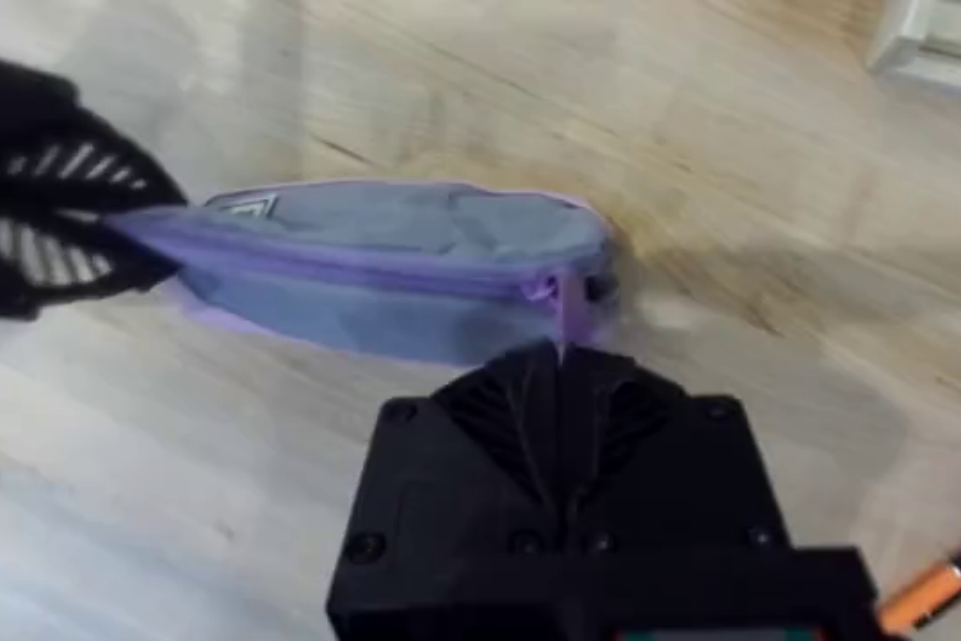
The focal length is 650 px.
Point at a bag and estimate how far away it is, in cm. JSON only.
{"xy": [438, 273], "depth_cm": 23.2}
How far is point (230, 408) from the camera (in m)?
0.342
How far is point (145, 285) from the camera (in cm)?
26.1
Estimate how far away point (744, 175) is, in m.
0.312
